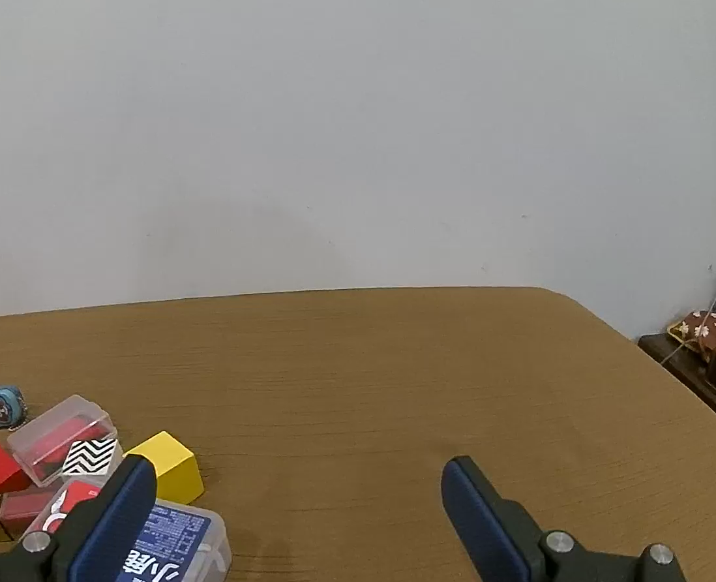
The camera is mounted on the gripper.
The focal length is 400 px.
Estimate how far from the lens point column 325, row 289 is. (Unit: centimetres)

54.3 centimetres.

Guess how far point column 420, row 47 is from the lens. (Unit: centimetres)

44.2 centimetres.

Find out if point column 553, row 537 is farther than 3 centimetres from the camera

Yes.

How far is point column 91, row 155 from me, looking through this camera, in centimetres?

40.4 centimetres.

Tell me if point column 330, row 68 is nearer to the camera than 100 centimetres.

Yes.

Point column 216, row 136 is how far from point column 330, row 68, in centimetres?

16.0 centimetres.

